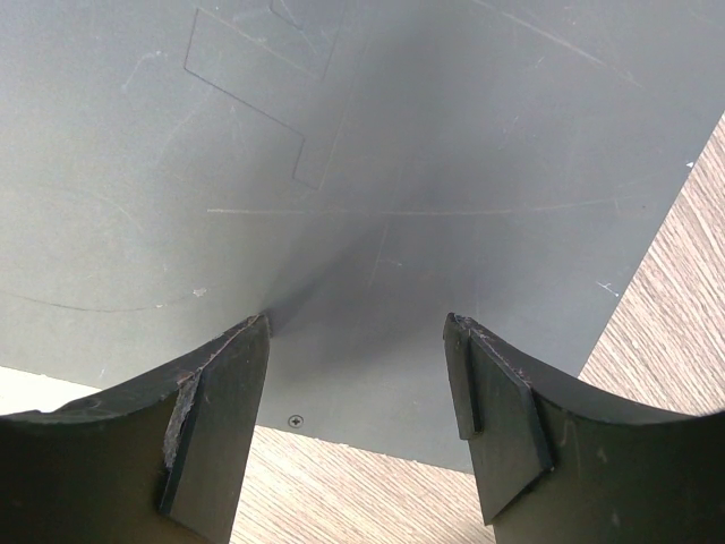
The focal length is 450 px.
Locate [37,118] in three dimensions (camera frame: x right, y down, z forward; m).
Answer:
(-0.094, -0.044, 0.126)

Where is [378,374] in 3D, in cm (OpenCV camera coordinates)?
(0.5, 3.8, 16.5)

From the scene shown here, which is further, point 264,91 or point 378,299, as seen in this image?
point 378,299

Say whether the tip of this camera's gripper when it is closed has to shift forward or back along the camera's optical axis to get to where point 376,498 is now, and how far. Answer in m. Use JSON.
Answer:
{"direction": "forward", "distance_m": 0.088}

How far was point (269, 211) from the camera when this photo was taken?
141 millimetres

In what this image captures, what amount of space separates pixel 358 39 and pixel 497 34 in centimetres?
4.2

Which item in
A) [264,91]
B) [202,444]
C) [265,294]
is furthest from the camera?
[265,294]

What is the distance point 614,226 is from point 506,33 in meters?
0.075

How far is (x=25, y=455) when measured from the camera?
49 millimetres

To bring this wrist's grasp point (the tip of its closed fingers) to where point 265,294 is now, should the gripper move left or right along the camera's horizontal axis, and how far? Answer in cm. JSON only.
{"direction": "left", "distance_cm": 3.1}

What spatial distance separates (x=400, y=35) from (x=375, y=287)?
79 mm

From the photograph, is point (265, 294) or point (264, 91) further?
point (265, 294)

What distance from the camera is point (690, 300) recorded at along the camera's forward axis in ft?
0.717

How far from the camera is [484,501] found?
0.110 metres

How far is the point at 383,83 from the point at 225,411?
0.102 metres

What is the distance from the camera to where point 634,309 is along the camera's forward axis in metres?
0.217

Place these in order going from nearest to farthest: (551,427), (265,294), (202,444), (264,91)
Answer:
(551,427) → (202,444) → (264,91) → (265,294)

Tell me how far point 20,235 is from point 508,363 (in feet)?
0.481

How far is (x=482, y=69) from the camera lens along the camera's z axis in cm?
13.4

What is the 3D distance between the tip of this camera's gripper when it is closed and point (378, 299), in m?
0.013

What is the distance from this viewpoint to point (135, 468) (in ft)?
0.215

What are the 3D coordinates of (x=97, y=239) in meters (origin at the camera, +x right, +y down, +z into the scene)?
(-0.084, -0.010, 0.139)

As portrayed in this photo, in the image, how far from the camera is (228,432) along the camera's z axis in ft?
0.355

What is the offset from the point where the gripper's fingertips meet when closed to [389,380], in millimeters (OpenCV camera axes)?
(12, 23, 17)

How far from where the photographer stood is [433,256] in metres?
0.152

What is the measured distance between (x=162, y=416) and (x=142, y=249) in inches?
3.25

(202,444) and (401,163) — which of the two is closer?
(202,444)
